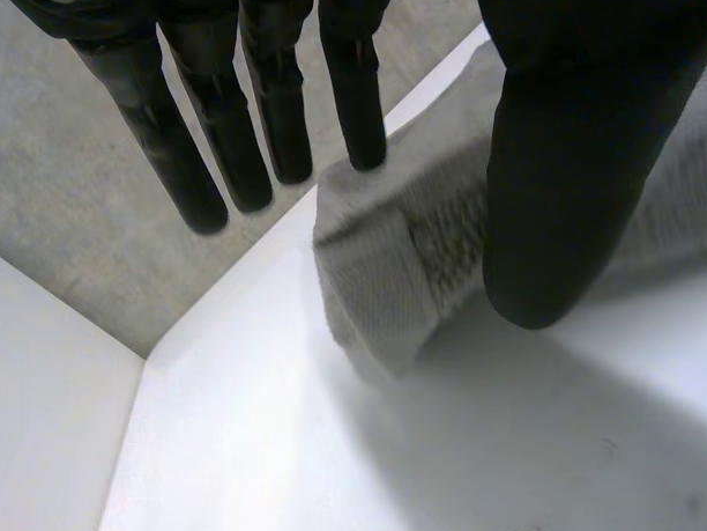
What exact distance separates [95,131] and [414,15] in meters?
0.461

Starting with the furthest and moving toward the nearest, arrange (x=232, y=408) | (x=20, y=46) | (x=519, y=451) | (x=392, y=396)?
1. (x=20, y=46)
2. (x=232, y=408)
3. (x=392, y=396)
4. (x=519, y=451)

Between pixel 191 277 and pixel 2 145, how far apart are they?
27.3cm

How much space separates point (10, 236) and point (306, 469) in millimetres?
551

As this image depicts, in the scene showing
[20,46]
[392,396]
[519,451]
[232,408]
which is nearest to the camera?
[519,451]

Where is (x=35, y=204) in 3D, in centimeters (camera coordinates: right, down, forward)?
(-40.6, -7.8, 57.1)

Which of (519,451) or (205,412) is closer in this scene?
(519,451)

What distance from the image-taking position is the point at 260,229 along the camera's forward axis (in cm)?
66.2

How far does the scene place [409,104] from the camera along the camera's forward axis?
629mm

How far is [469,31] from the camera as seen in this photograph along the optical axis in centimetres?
67.7

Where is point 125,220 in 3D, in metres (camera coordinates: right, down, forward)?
(-0.307, -0.061, 0.606)

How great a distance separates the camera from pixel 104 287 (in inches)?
24.47

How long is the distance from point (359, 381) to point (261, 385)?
113mm

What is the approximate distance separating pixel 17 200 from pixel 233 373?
1.326ft

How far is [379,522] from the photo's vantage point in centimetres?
18.4

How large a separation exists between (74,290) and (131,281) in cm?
7.3

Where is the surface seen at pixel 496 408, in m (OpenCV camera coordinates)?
(0.057, 0.058, 0.181)

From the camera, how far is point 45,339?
50.6 cm

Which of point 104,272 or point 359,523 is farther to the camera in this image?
point 104,272

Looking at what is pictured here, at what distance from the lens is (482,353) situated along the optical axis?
206 millimetres

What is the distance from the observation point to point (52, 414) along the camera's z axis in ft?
1.382

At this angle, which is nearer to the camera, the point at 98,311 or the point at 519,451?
the point at 519,451

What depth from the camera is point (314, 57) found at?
62.2 centimetres
